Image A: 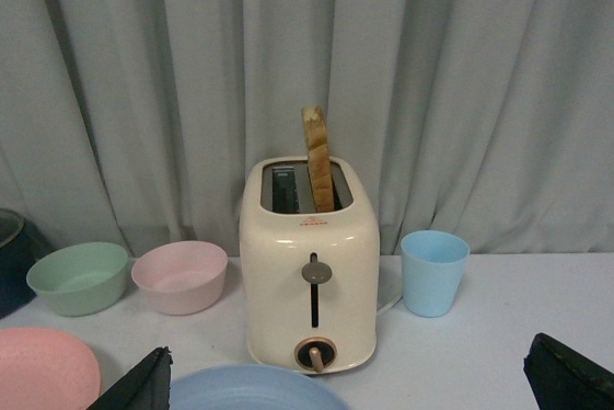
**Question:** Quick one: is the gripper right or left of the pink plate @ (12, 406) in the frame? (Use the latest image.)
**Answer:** Right.

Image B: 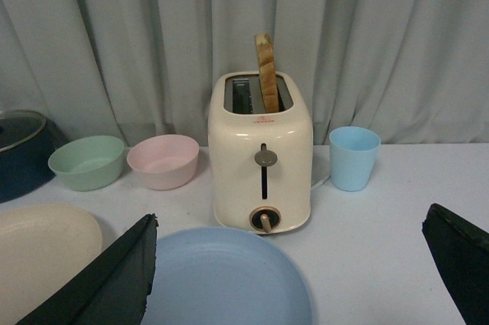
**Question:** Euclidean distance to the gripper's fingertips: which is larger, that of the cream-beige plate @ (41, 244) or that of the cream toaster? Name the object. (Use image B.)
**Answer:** The cream-beige plate.

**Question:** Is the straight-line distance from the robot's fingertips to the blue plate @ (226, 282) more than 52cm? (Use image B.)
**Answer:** Nope.

